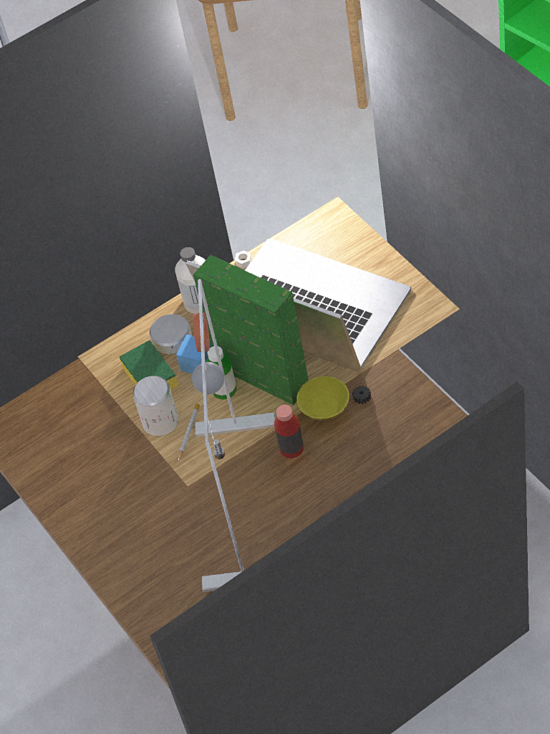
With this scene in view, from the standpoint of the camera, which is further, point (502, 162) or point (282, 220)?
point (282, 220)

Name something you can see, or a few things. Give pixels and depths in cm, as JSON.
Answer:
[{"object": "laptop", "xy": [334, 292], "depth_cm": 356.1}]

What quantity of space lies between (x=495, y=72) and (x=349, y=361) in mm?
655

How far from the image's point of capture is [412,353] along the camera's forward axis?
13.935ft

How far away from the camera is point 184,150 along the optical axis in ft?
12.32

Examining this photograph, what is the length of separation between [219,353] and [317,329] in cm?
19.9

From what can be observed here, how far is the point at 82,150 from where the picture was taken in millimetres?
3569

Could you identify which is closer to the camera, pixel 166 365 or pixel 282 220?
pixel 166 365

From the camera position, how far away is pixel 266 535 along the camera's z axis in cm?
323.2

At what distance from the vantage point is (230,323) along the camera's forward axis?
331.8 cm

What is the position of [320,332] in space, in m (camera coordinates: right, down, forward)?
(0.090, -0.067, 3.357)

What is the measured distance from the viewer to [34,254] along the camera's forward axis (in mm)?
3675

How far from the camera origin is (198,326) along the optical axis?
9.907 feet

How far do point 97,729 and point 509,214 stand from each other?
1.45 meters

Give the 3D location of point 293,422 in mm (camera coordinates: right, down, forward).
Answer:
(35, 106, 3262)

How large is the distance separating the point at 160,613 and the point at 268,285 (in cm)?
64.5

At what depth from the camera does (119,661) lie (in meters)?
3.86

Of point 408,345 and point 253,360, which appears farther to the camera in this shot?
point 408,345
